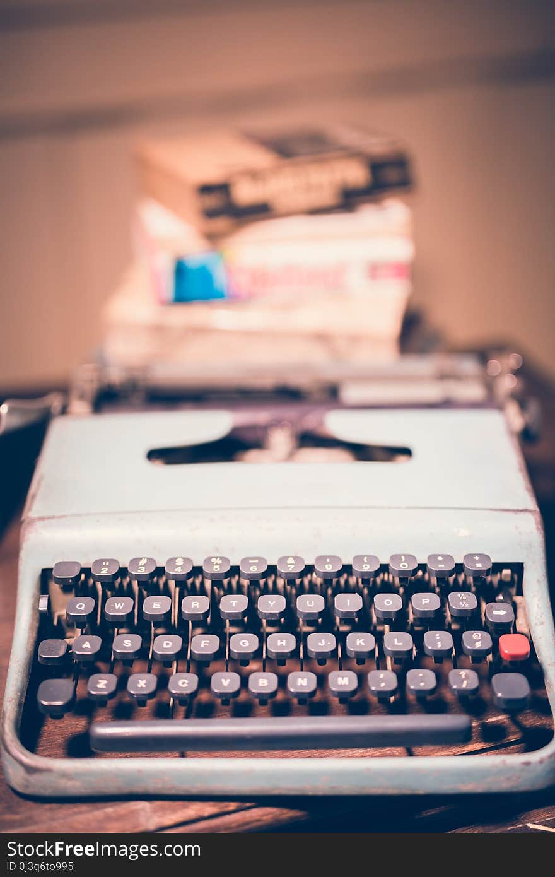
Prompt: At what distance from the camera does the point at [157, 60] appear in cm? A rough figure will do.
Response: Roughly 96 cm.

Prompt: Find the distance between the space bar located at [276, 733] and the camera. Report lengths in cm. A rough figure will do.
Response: Roughly 45 cm.

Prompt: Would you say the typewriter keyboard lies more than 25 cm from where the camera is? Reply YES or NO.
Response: YES.

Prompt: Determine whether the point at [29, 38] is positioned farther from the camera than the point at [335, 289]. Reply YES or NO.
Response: YES.

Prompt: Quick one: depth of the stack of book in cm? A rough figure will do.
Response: Roughly 73 cm.

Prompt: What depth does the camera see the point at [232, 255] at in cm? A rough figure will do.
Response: Roughly 73 cm.

